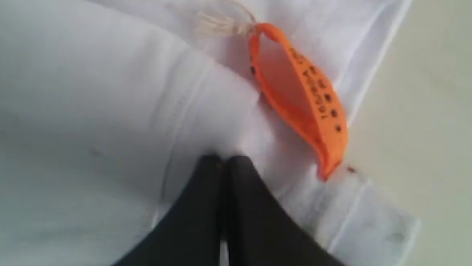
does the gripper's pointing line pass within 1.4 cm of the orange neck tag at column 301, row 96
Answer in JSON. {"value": false}
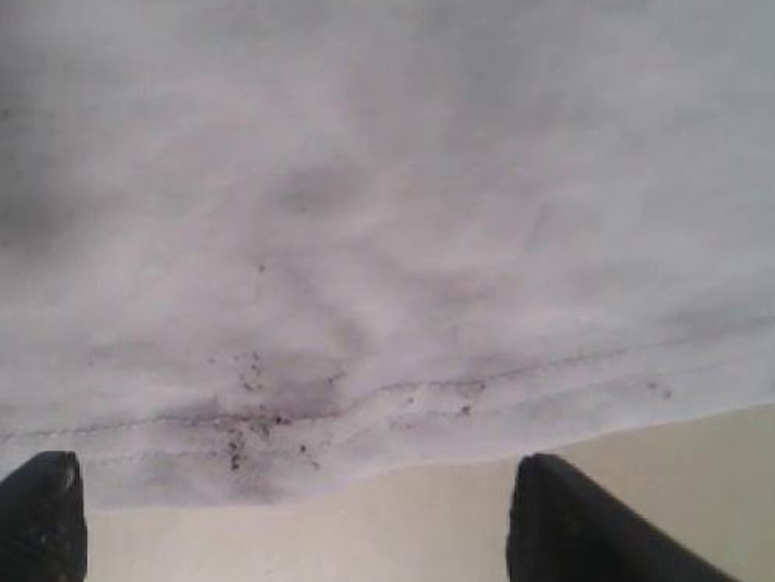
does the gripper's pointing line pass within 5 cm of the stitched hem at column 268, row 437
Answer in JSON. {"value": true}
